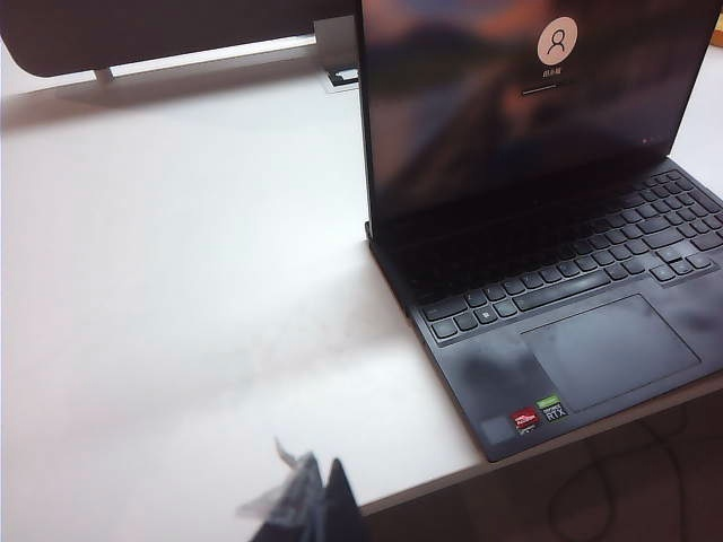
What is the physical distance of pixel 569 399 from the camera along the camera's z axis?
0.390 metres

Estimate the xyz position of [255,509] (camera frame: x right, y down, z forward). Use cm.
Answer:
(-7.9, 16.4, 35.5)

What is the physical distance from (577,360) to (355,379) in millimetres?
179

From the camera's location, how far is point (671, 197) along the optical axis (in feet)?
1.761

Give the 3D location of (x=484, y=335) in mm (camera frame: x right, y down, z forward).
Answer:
(94, 53, 427)

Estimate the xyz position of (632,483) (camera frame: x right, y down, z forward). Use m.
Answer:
(0.575, 0.466, 1.135)

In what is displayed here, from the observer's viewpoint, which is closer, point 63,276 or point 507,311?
point 507,311

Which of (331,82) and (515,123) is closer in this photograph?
(515,123)

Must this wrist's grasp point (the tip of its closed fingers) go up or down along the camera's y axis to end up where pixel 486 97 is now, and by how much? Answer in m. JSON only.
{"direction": "up", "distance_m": 0.188}

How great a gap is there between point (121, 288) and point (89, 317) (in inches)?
1.50

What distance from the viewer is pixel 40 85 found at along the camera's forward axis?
2.386 ft

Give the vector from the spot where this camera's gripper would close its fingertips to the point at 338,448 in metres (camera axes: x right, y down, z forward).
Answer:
(-0.015, 0.094, 0.288)

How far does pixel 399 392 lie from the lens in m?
0.413

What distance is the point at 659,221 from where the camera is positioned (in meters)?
0.514

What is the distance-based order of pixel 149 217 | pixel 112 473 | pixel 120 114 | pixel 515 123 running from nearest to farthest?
pixel 112 473, pixel 515 123, pixel 149 217, pixel 120 114

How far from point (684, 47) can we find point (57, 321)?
0.630 metres

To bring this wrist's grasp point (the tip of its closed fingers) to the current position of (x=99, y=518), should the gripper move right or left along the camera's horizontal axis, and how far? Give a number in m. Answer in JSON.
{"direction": "left", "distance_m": 0.176}

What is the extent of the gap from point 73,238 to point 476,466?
0.447 meters

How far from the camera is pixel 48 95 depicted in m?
0.709

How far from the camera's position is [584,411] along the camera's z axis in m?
0.383

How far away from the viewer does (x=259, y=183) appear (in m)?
0.586

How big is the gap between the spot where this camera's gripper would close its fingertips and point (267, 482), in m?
0.302

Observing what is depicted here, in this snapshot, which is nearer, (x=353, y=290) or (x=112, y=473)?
(x=112, y=473)

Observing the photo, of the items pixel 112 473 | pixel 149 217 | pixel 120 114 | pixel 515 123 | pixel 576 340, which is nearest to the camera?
pixel 112 473

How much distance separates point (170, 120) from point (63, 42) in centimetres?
16.4

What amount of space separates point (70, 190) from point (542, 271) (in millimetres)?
514

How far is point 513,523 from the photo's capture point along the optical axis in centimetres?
108.6
